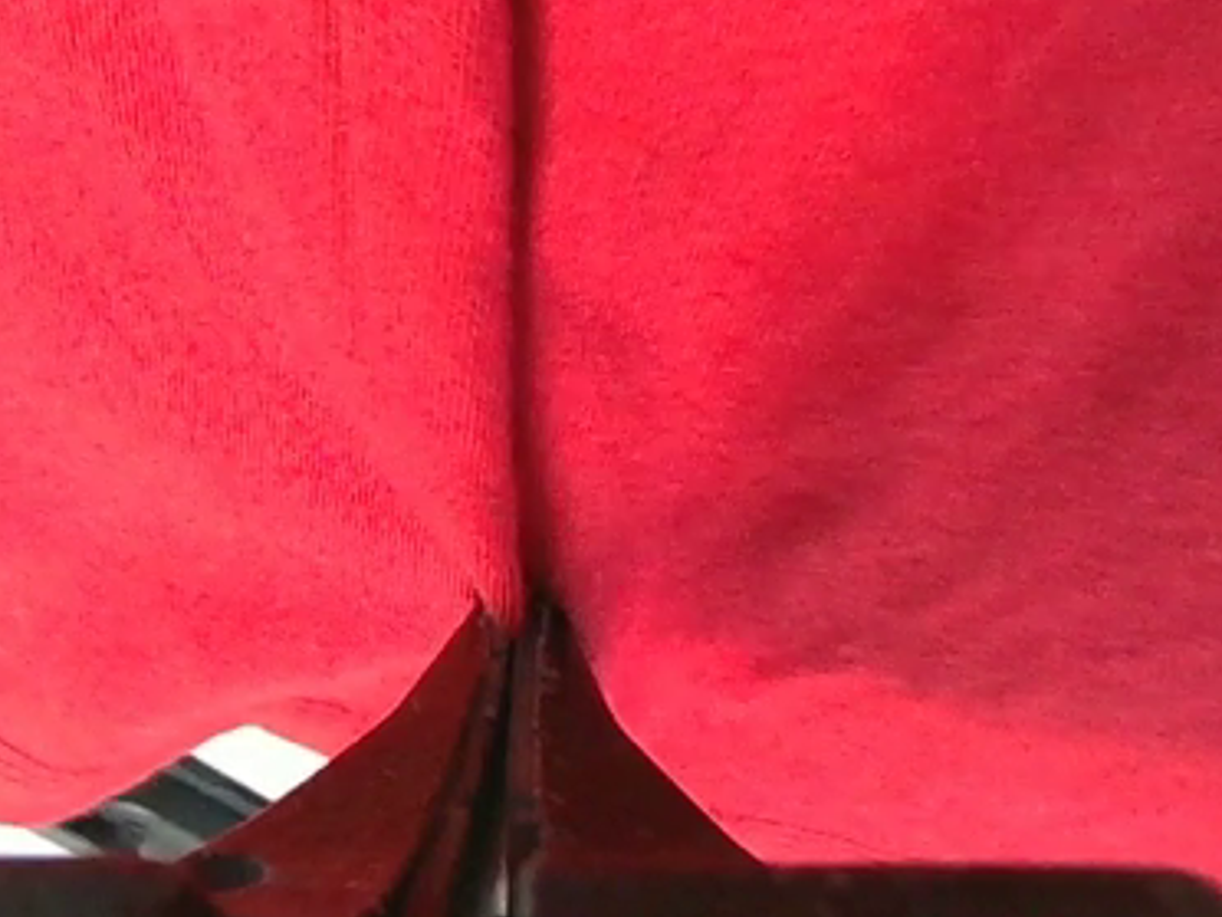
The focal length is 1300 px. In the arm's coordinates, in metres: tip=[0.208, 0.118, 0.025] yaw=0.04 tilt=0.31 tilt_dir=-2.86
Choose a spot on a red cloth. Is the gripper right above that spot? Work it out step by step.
Red cloth: pixel (914, 198)
Spot straight below the gripper: (522, 624)
Error right in the image ≈ 0.031 m
Error up in the image ≈ 0.069 m
Image right, in the arm's axes = (cos(yaw), sin(yaw)) = (cos(0.04), sin(0.04)) = (0.999, 0.040)
Image up, in the arm's axes = (-sin(yaw), cos(yaw)) = (-0.040, 0.999)
Move = error right × image right + error up × image up = 0.031 × (0.999, 0.040) + 0.069 × (-0.040, 0.999) = (0.028, 0.070) m
Target = tip + move = (0.208, 0.118) + (0.028, 0.070) = (0.236, 0.188) m
Distance to move = √(0.028² + 0.070²) = 0.075 m
Lined up (within 0.02 m)? 0.075 ≥ 0.02, so no
